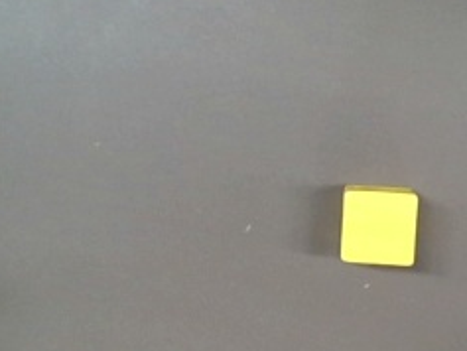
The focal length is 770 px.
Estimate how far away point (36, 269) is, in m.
0.599
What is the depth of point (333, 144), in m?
0.563
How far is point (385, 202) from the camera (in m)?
0.517
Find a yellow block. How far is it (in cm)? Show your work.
Position in the image: (381, 213)
Endpoints: (377, 262), (381, 188)
Apparent size = √((381 - 377)² + (262 - 188)²) = 74 px
Physical size ≈ 5.1 cm
Depth = focal length × physical size / apparent size = 770 × 5.1 / 74 = 53.1 cm
